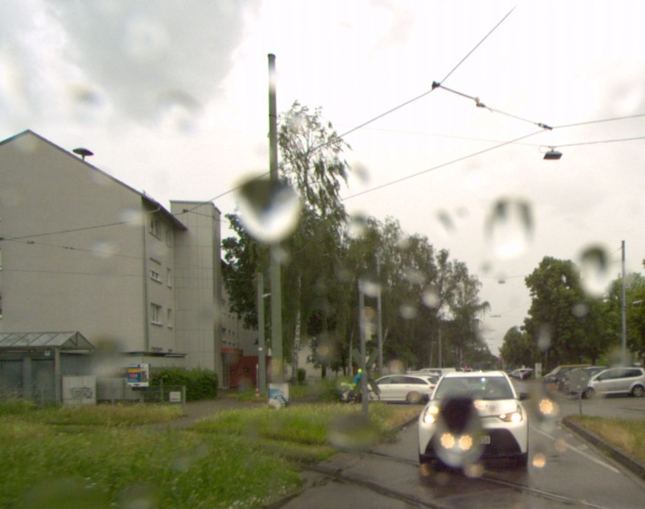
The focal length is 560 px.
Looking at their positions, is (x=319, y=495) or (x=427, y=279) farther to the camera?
(x=427, y=279)

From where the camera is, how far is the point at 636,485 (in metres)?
6.31

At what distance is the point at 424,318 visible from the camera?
63346 mm

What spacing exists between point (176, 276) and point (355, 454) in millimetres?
32643

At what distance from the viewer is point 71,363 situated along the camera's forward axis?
87.5ft

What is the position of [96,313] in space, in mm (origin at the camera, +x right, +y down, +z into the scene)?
(-11908, 3624, 35344)

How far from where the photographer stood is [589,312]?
51.9m

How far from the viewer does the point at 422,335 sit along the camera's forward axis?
61.7 m

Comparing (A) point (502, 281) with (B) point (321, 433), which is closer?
(B) point (321, 433)

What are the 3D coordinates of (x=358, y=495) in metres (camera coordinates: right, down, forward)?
(0.45, 3.17, 7.12)

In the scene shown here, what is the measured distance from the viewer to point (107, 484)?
5943mm

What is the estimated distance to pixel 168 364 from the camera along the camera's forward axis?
2961 cm

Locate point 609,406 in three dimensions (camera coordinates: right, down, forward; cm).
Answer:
(1243, 632, 2150)

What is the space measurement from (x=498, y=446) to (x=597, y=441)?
137 inches

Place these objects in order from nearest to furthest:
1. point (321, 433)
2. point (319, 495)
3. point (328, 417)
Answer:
1. point (319, 495)
2. point (321, 433)
3. point (328, 417)

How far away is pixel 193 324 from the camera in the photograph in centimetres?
4093

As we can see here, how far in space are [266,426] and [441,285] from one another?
160ft

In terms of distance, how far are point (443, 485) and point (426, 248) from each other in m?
51.8

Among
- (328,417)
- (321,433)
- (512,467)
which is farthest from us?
(328,417)

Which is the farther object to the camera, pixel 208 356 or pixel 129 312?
pixel 208 356

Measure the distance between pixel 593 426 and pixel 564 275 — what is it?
4833 cm

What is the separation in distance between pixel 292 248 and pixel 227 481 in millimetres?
25841

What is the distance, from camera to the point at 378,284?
43593 mm
